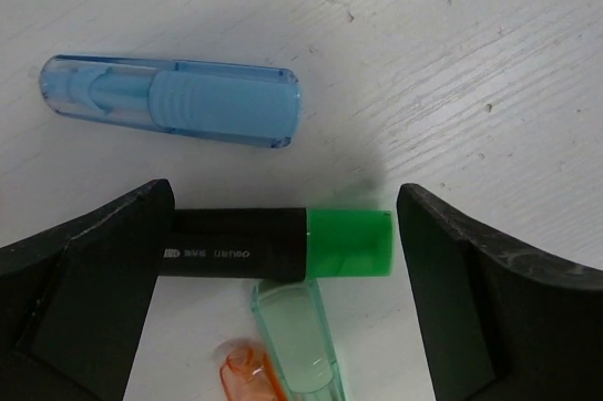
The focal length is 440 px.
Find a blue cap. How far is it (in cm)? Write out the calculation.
Location: (234, 103)
Edge pixels: (40, 86), (299, 110)
Size in the image = sqrt((299 - 40)^2 + (110 - 86)^2) = 260 px
True size: about 8.4 cm
Distance from the camera = focal length * true size / size in the image = 440 * 8.4 / 260 = 14.2 cm
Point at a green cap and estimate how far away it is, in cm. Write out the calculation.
Location: (349, 244)
Edge pixels: (307, 244), (391, 244)
Size in the image = 391 - 307 = 84 px
True size: about 3.1 cm
Distance from the camera = focal length * true size / size in the image = 440 * 3.1 / 84 = 16.2 cm
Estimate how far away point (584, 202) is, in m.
0.176
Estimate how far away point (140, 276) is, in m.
0.124
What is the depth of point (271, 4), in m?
0.147
